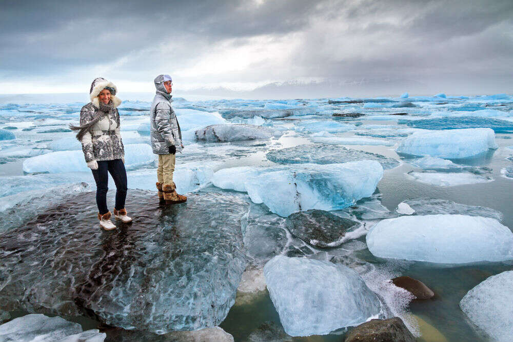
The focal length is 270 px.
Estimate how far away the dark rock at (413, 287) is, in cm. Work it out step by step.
Endpoints: (397, 276), (430, 298)
Actual size ~ 33.3 cm
Size in the image = sqrt((430 - 397)**2 + (298 - 276)**2) = 40 px
Distance from the camera = focal length * actual size / size in the image = 270 * 33.3 / 40 = 224.8 cm
